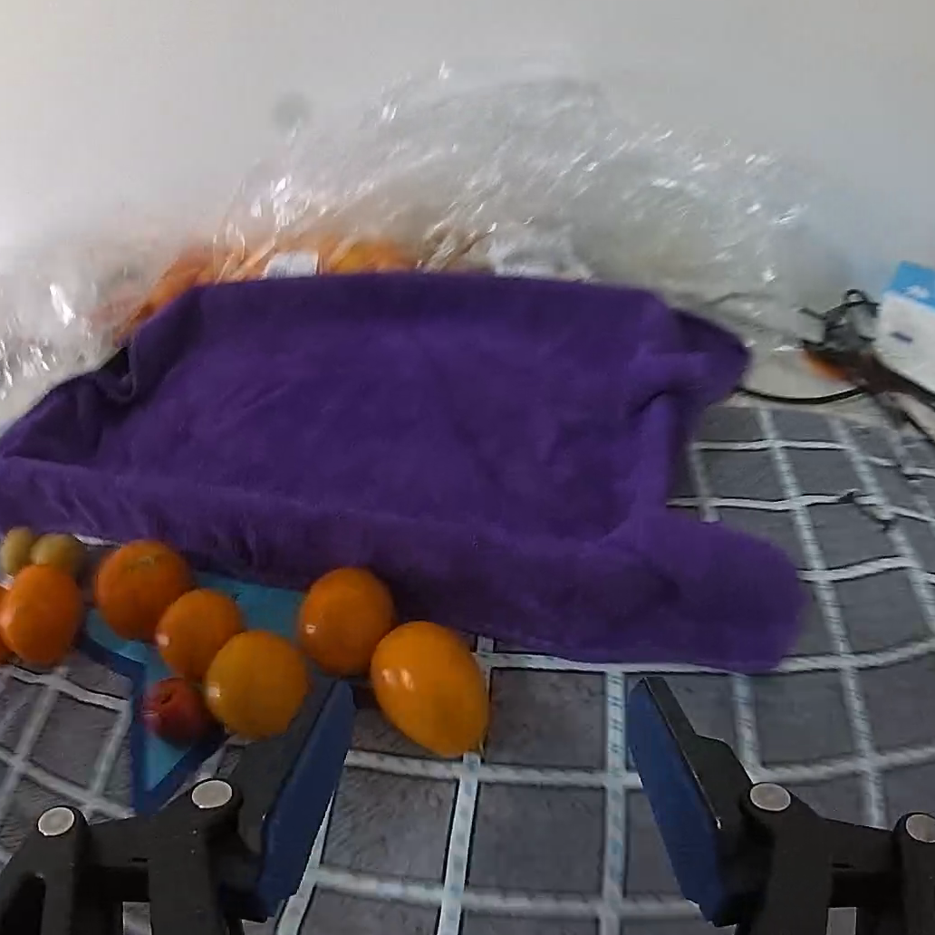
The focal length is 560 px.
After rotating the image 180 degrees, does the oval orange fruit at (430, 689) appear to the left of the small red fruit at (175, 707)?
yes
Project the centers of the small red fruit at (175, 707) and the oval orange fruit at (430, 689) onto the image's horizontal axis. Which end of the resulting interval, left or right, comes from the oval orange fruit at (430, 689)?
right
